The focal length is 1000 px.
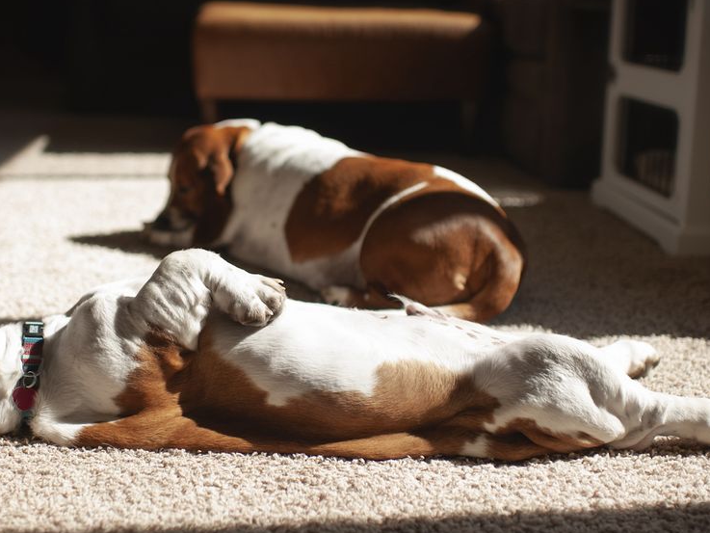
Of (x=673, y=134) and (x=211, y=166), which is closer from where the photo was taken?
(x=211, y=166)

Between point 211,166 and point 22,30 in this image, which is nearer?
point 211,166

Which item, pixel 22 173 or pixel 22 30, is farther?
pixel 22 30

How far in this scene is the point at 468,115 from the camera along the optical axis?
415 centimetres

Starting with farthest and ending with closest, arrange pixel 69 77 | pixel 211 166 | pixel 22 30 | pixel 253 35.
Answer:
1. pixel 22 30
2. pixel 69 77
3. pixel 253 35
4. pixel 211 166

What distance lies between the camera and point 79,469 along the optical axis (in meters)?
1.36

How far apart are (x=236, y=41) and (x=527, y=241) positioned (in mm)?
1733

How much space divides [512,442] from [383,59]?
9.13 ft

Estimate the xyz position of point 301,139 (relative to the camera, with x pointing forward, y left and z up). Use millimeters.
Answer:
(2417, 131, 307)

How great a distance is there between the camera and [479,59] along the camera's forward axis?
13.2 ft

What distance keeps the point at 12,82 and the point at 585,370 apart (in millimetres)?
6044

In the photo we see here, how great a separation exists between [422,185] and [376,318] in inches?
25.1

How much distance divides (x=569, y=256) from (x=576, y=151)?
3.25 feet

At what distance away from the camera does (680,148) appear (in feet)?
8.58

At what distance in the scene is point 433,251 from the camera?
1.96 metres

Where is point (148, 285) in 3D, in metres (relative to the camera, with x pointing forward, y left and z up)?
(1.43, 0.30, -0.03)

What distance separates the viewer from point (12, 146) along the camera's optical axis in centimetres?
420

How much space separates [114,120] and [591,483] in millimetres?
4053

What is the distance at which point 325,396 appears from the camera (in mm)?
1365

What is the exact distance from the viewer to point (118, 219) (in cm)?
294

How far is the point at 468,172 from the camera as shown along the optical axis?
3.78 metres

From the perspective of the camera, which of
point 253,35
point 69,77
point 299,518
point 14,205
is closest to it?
point 299,518

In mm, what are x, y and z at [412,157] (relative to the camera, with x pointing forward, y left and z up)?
(4068, -231, 439)
